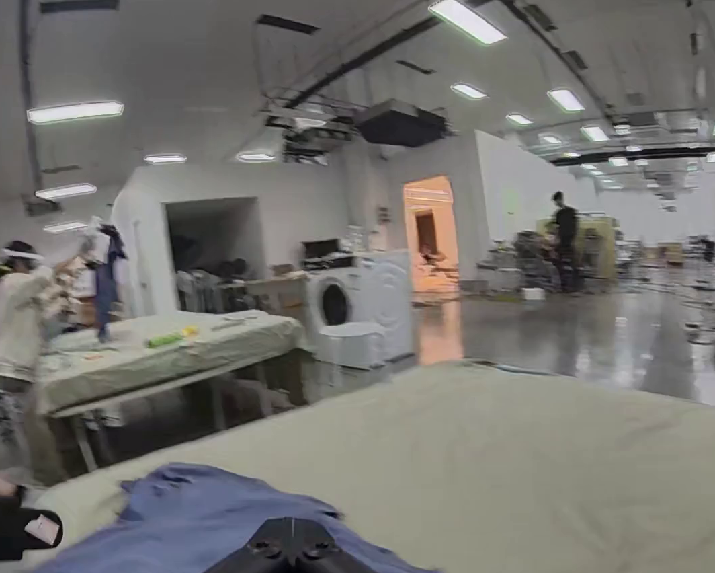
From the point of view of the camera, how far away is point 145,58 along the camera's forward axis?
497.6 centimetres

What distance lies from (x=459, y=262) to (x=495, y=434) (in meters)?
7.128

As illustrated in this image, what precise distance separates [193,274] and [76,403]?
18.613ft

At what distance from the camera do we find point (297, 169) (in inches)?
307.54

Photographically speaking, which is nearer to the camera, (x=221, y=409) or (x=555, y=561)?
(x=555, y=561)

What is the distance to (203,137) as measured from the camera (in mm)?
6901

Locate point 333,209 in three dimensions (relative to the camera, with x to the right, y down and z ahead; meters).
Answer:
(-0.479, -1.667, 8.221)

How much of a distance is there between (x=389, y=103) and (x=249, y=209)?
3.332m

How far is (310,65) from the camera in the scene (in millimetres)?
7025

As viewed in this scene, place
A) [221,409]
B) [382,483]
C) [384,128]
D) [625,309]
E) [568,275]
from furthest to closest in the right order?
1. [384,128]
2. [568,275]
3. [625,309]
4. [221,409]
5. [382,483]

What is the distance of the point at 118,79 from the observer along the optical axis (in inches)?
200.35

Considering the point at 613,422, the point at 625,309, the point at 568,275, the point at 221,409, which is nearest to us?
the point at 613,422

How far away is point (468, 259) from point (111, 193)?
752.3 cm

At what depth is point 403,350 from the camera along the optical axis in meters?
2.984

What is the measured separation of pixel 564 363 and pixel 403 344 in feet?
4.124

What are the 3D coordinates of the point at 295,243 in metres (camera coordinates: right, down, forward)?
(-1.224, -0.888, 7.643)

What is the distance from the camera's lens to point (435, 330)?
4.080 m

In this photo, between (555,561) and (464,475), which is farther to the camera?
(464,475)

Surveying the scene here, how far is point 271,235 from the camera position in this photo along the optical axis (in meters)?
7.353

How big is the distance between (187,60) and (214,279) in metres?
3.988

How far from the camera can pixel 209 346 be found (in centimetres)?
144.1

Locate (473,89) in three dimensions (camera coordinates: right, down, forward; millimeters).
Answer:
(2682, -4467, 7836)

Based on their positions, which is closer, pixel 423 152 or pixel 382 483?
pixel 382 483
